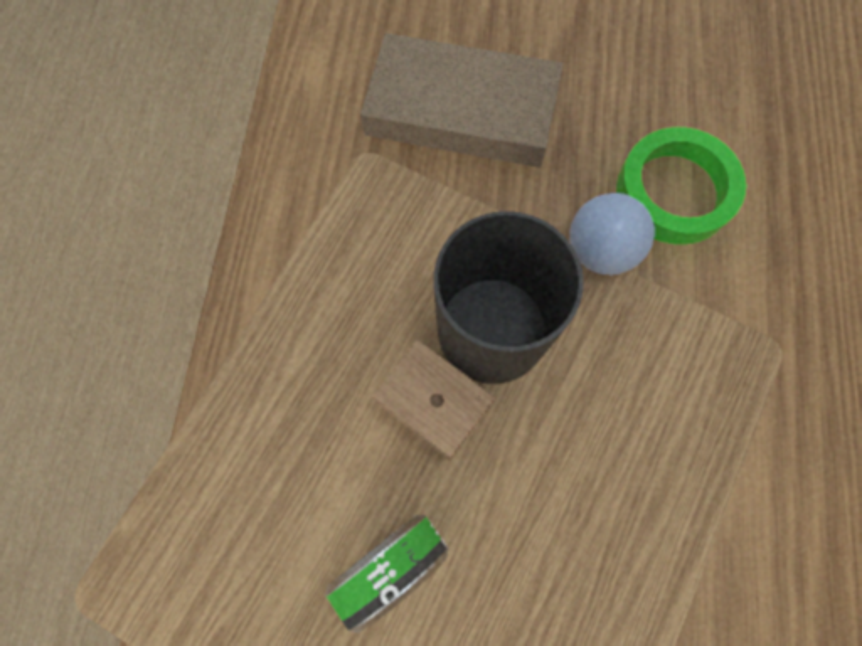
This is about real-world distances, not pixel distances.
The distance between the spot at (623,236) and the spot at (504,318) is 5 inches.
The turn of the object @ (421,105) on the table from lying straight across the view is 13°.
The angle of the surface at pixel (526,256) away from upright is 0°.
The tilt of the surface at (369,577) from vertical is 83°.
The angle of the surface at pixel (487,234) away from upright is 0°.
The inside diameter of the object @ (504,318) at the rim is 4 inches.
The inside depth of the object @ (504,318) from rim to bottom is 5 inches.
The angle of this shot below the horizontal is 74°.
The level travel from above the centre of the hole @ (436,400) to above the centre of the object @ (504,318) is 3 inches.
